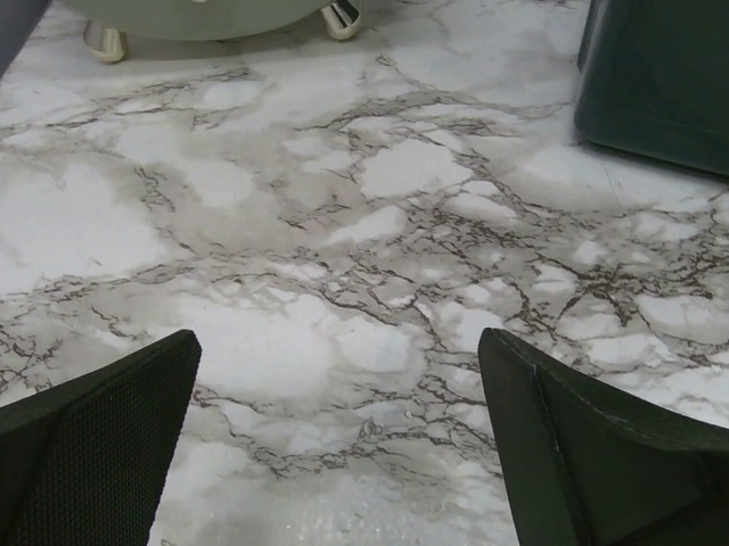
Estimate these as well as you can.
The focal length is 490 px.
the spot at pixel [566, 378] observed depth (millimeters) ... 102
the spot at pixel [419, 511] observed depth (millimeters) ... 175
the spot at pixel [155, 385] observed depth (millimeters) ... 117
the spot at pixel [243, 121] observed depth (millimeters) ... 289
